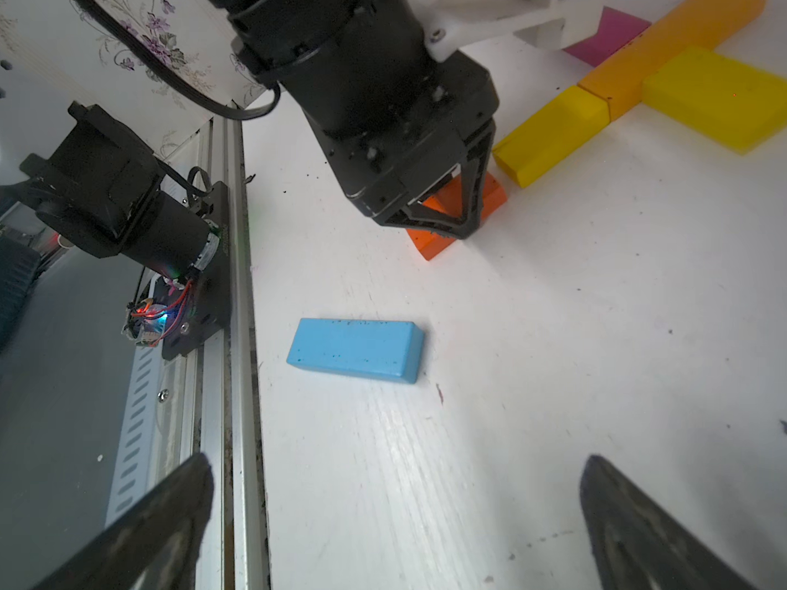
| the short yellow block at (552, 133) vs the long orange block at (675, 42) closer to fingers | The short yellow block |
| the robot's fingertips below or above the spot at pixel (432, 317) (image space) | Below |
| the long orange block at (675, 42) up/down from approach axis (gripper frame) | Up: 0.097 m |
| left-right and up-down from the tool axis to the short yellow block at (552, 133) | Right: 0.094 m, up: 0.054 m |
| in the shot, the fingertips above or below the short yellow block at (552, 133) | Below |
